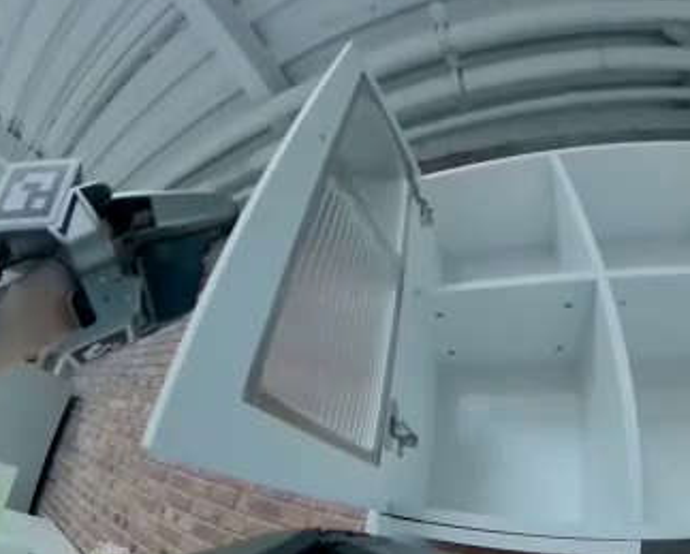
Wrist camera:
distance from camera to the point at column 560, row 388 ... 518mm
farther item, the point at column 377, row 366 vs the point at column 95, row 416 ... The point at column 95, row 416
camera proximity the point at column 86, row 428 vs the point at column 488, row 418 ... The point at column 488, row 418
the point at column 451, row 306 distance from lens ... 500mm
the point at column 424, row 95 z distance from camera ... 1127mm
